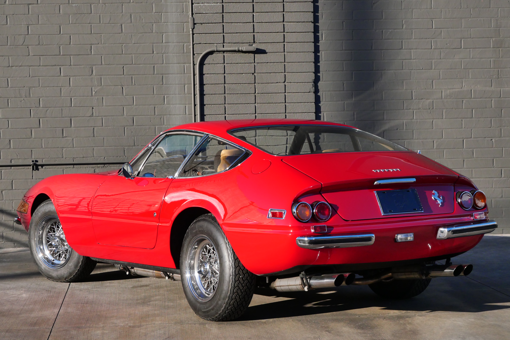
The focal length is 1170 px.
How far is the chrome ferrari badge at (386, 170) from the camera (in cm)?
691.7
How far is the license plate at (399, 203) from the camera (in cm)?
701.3
